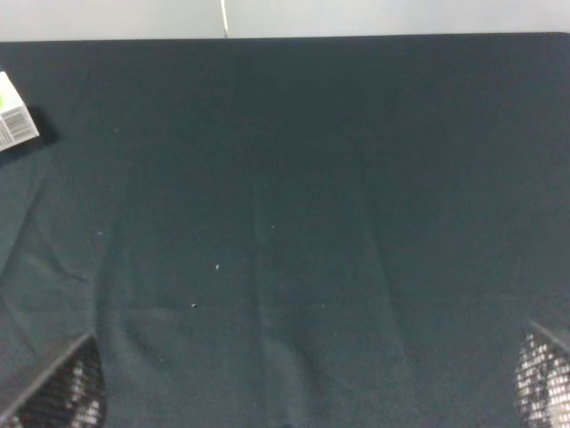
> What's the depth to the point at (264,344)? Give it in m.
About 0.397 m.
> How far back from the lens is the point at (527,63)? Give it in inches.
About 23.9 in.
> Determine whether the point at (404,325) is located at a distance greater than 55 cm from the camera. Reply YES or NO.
NO.
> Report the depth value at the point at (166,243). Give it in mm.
About 458 mm.
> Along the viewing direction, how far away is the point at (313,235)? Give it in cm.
About 45.9 cm.
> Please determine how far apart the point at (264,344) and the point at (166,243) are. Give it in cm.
About 12.6 cm.
